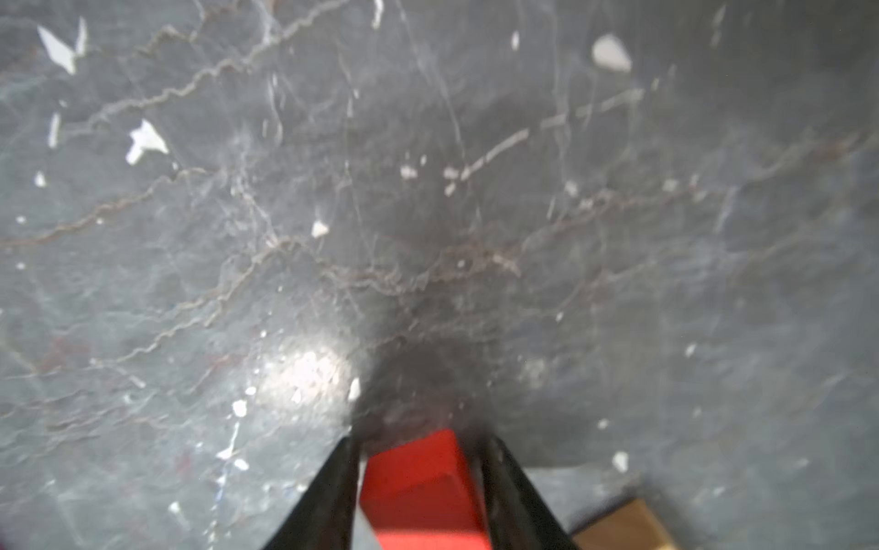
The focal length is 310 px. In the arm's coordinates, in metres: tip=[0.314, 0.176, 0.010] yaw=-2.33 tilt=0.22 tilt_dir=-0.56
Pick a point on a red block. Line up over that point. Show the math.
Red block: at (419, 501)
Where the gripper would land: (430, 451)
Offset right in the picture ≈ -0.003 m
Offset up in the picture ≈ -0.003 m
Picture right, in the arm's axes = (cos(yaw), sin(yaw)) = (cos(-2.33), sin(-2.33)) = (-0.688, -0.725)
Picture up, in the arm's axes = (-sin(yaw), cos(yaw)) = (0.725, -0.688)
Move = offset right * picture right + offset up * picture up = -0.003 * (-0.688, -0.725) + (-0.003) * (0.725, -0.688) = (0.000, 0.004) m
Target = tip + move = (0.314, 0.176) + (0.000, 0.004) = (0.314, 0.180) m
Length of the move = sqrt(0.000^2 + 0.004^2) = 0.004 m
Lined up before moving (within 0.02 m)? 0.004 < 0.02, so yes
